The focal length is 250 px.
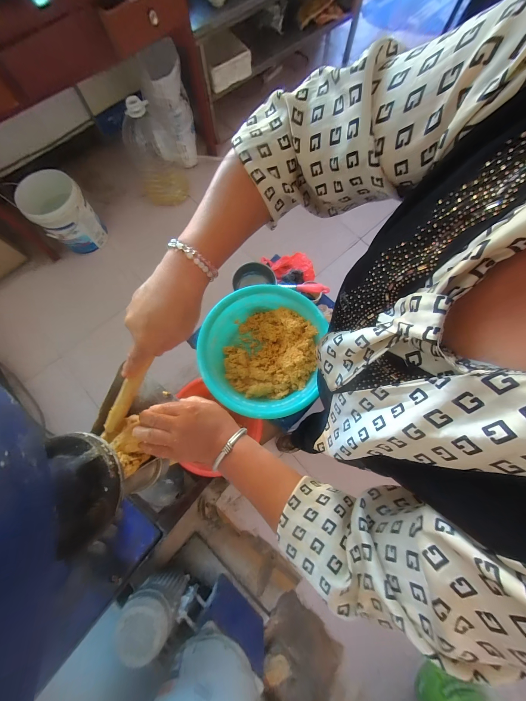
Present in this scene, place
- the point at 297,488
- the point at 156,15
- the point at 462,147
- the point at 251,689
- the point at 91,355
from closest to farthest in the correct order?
1. the point at 462,147
2. the point at 297,488
3. the point at 251,689
4. the point at 156,15
5. the point at 91,355

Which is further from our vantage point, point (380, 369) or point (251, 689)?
point (251, 689)

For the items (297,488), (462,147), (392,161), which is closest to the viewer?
(462,147)

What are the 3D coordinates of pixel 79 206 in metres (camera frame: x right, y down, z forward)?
(-1.128, -0.887, 1.553)

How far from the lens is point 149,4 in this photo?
1.09m

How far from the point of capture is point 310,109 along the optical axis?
0.812ft

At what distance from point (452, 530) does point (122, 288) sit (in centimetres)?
216.3

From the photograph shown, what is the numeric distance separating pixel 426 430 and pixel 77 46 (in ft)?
5.98

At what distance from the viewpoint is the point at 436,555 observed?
183 mm

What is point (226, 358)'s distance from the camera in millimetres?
931

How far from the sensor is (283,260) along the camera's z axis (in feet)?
3.43

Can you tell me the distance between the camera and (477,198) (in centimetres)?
16.8

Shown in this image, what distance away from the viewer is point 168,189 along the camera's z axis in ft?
5.77

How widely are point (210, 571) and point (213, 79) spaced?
280.2 centimetres

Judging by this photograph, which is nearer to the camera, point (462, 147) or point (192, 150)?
point (462, 147)

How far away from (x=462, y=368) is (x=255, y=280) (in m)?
0.96

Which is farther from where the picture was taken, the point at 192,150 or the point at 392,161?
the point at 192,150

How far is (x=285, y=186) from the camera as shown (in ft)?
0.90

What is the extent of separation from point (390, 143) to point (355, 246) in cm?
146.3

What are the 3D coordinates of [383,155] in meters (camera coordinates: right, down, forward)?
(0.104, -0.169, 0.219)

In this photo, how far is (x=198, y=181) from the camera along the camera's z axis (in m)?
1.99

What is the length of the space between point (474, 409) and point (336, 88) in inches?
11.30

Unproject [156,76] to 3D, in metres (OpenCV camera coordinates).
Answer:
(-0.578, -1.484, 1.370)
